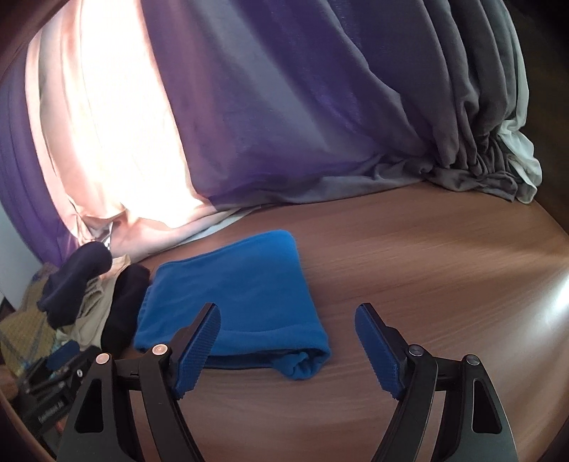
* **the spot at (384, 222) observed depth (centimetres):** 34.9
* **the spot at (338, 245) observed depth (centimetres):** 33.5
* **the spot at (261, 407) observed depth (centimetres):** 17.3
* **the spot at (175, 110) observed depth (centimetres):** 33.4
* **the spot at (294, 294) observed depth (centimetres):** 22.4
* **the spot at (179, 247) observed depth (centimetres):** 45.2
